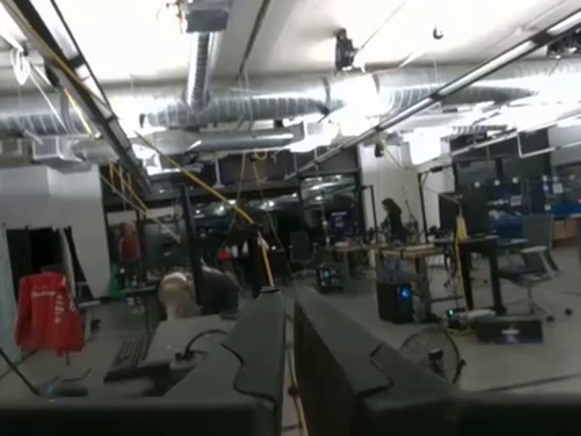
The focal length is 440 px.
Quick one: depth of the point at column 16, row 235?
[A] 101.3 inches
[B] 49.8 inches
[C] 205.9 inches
C
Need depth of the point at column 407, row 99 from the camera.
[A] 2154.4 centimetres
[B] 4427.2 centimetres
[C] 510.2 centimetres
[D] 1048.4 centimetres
C
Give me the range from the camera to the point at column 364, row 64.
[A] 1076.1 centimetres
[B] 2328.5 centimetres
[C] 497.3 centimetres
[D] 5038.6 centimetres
C
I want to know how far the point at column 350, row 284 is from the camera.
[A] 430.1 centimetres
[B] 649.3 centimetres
B
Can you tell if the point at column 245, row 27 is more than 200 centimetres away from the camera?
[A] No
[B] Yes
B
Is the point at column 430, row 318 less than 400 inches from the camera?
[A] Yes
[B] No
A
